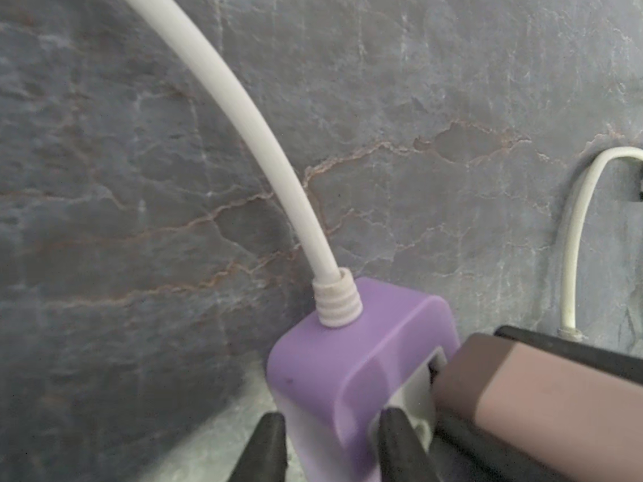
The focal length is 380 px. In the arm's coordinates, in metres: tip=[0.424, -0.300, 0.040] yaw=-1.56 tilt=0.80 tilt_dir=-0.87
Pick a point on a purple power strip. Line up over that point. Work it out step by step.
Purple power strip: pixel (339, 353)
Spot straight below the gripper: (321, 437)
Offset right in the picture ≈ 0.006 m
Offset up in the picture ≈ 0.018 m
Picture right, in the arm's axes = (cos(yaw), sin(yaw)) = (cos(-1.56), sin(-1.56)) = (0.011, -1.000)
Picture up, in the arm's axes = (-sin(yaw), cos(yaw)) = (1.000, 0.011)
Move = offset right * picture right + offset up * picture up = 0.006 * (0.011, -1.000) + 0.018 * (1.000, 0.011) = (0.018, -0.006) m
New position = tip + move = (0.424, -0.300) + (0.018, -0.006) = (0.442, -0.306) m
Distance to move = sqrt(0.018^2 + (-0.006)^2) = 0.019 m
Already lined up (within 0.02 m)? 0.019 < 0.02, so yes
